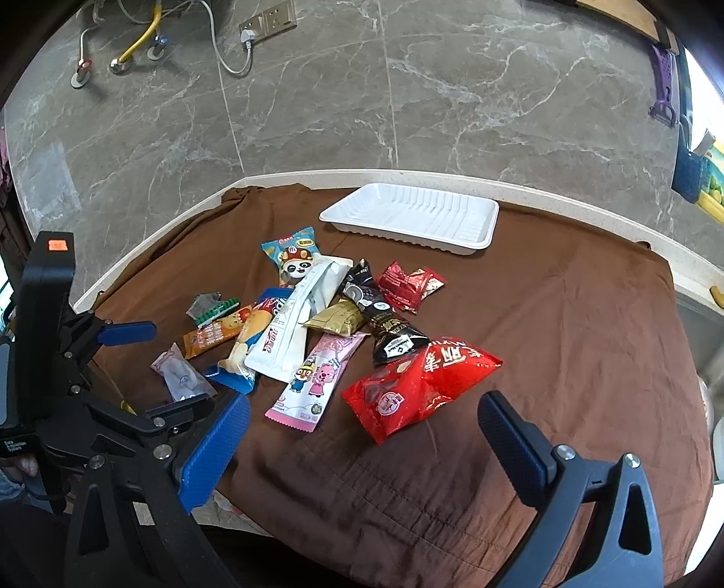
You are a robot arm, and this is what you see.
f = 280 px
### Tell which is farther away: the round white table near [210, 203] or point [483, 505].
The round white table near [210, 203], it's more distant.

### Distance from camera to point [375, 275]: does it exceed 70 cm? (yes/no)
No

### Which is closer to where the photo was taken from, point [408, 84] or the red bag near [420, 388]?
The red bag near [420, 388] is in front.

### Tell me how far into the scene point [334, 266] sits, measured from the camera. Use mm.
318 mm from the camera.

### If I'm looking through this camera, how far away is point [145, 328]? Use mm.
The camera is 185 mm from point [145, 328].

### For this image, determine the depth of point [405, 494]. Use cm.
It's roughly 16.5 cm from the lens.

